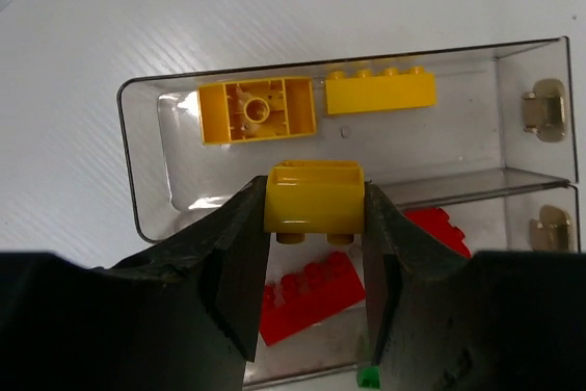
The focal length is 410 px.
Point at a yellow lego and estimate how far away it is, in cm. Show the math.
Position in the image: (393, 89)
Edges: (325, 94), (434, 86)
Span in pixels = √((434 − 325)² + (94 − 86)²) = 109 px
Actual span ≈ 6.3 cm
Distance from the camera = focal length × actual span ÷ span in pixels = 410 × 6.3 ÷ 109 = 23.7 cm
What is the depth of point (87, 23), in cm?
23.5
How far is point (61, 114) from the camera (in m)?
0.235
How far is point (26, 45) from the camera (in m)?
0.230
